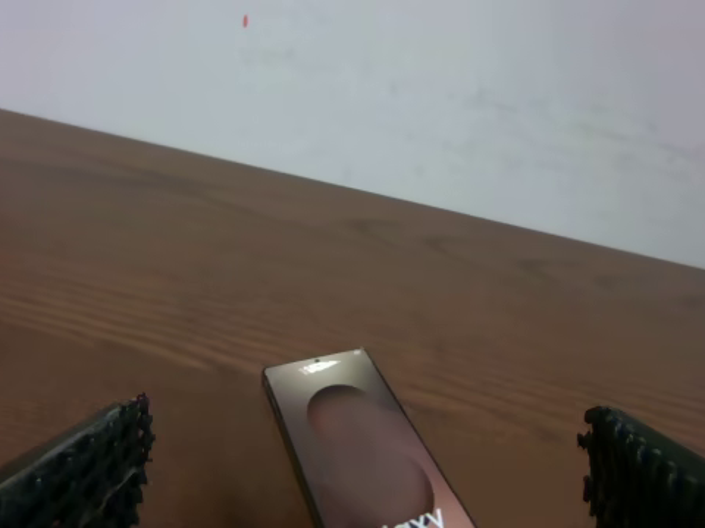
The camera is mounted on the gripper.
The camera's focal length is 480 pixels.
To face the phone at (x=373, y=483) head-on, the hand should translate 0 cm left and 15 cm down.
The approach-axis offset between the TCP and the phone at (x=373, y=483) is 11 cm.
